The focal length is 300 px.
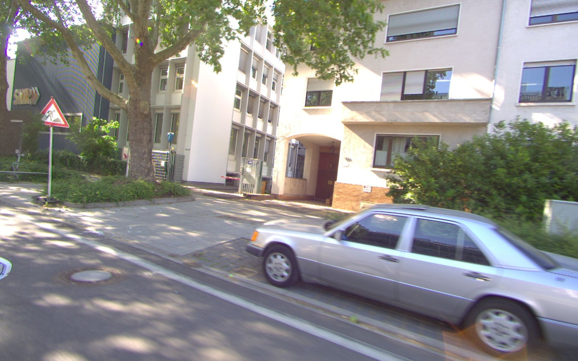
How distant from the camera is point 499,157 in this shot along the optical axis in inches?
381

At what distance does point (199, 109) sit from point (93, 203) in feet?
49.1

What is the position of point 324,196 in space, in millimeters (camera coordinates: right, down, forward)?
(2688, 570, 23016)

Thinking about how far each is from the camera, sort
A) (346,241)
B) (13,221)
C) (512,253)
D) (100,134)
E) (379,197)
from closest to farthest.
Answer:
(512,253)
(346,241)
(13,221)
(379,197)
(100,134)

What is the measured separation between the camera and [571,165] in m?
8.74

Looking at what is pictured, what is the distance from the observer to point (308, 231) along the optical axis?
4.49 m

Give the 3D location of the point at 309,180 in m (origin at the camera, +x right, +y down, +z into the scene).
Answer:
(1.48, -0.58, 22.32)

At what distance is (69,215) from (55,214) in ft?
1.23

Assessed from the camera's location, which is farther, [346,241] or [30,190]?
[30,190]

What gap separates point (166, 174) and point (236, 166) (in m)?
7.52

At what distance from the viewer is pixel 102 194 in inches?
361

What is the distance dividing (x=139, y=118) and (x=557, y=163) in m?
13.7

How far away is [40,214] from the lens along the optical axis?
7573 mm

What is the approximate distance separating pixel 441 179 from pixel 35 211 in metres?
11.9

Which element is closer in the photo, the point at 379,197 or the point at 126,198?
the point at 126,198

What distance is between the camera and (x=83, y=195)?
8830 mm

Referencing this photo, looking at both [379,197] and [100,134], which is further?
[100,134]

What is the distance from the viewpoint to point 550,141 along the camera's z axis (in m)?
8.85

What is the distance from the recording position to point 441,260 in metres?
4.22

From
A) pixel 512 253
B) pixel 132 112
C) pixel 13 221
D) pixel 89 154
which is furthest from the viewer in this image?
pixel 89 154

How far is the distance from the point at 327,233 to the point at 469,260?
2.00 m

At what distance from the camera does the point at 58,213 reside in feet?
25.8

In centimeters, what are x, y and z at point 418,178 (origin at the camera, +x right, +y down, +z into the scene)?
(463, -35, 1071)
